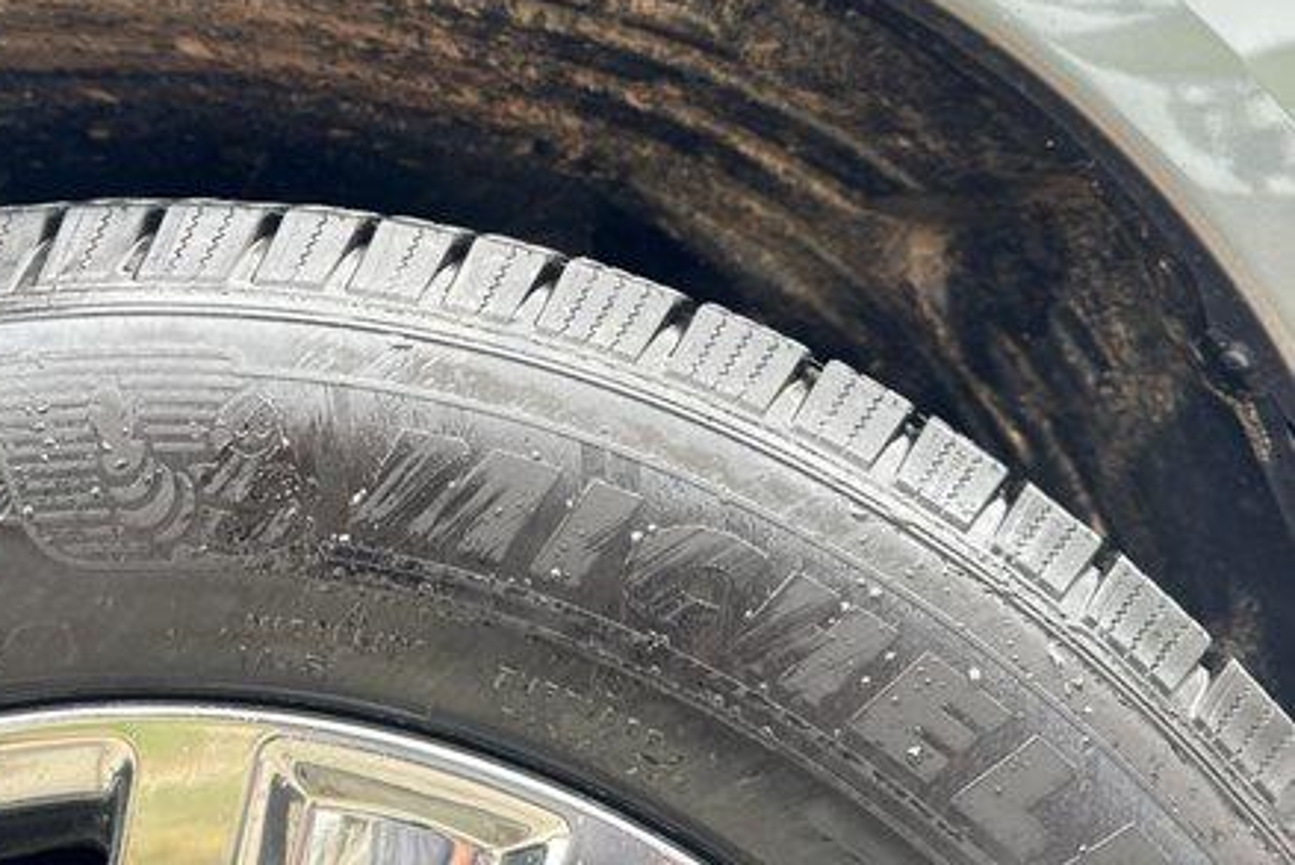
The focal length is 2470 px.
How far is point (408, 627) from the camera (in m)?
0.637
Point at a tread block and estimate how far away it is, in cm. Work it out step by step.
Pixel: (735, 358)
Opposite edges: (679, 343), (794, 373)
Size in the image = √((794 − 679)² + (373 − 343)²) = 119 px
Real size ≈ 3.2 cm
Distance from the camera = focal length × real size ÷ size in the image = 2470 × 3.2 ÷ 119 = 66.4 cm
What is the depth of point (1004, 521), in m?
0.665
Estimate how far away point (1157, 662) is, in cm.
66.3
